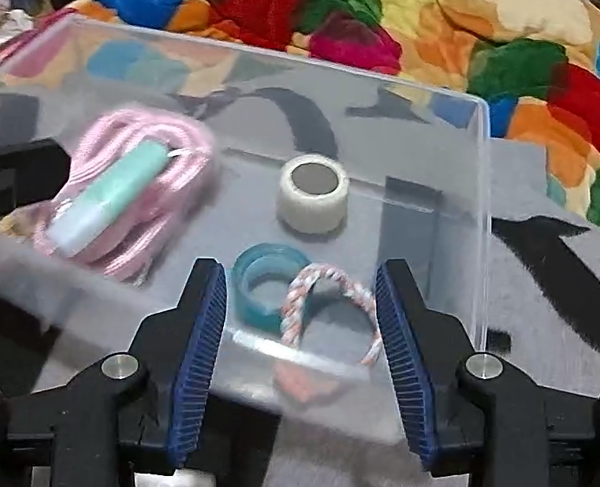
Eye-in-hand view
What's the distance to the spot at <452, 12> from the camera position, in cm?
67.9cm
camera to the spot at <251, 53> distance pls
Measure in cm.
24.1cm
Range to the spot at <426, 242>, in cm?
26.2cm
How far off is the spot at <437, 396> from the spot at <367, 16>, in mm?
717mm
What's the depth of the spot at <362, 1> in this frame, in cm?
69.1cm
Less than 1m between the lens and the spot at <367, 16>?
yes
